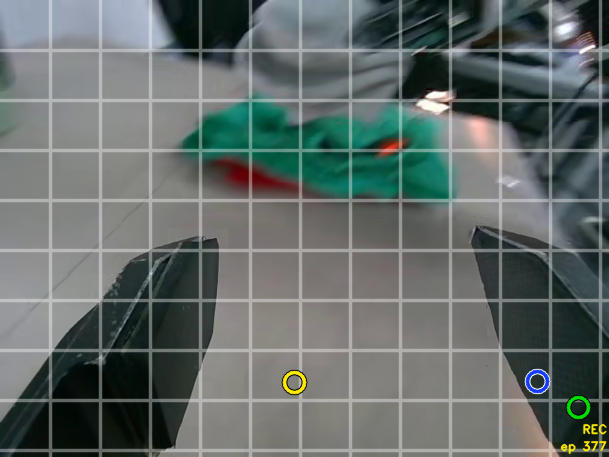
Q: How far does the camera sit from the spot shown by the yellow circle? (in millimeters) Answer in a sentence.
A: The depth is 214 mm.
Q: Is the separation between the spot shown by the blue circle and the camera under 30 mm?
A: no
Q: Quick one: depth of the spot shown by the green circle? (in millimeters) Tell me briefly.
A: Roughly 60 mm.
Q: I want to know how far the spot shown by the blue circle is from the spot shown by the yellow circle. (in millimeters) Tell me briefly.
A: Approximately 163 mm.
